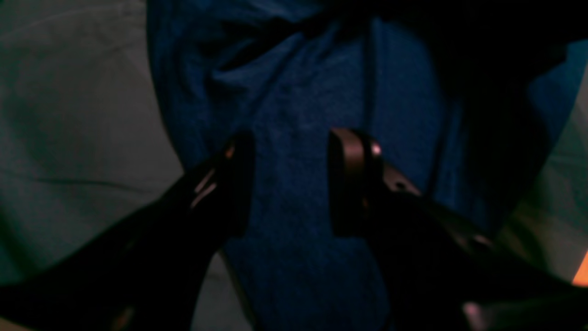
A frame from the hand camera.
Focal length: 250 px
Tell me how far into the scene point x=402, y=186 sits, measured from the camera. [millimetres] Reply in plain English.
Maybe 81 mm.
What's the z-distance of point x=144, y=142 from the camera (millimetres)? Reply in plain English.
The depth is 190 mm.
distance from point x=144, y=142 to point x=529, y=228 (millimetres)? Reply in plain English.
They're about 314 mm apart.
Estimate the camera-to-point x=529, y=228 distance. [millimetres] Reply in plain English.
Around 200 mm.
